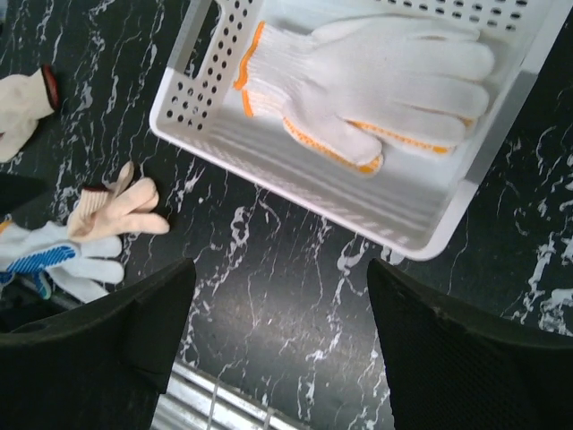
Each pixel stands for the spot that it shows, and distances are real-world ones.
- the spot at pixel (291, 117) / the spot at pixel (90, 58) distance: 13.8 inches
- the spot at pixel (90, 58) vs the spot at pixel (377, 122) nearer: The spot at pixel (377, 122)
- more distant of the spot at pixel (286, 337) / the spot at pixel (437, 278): The spot at pixel (286, 337)
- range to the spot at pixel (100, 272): 18.8 inches
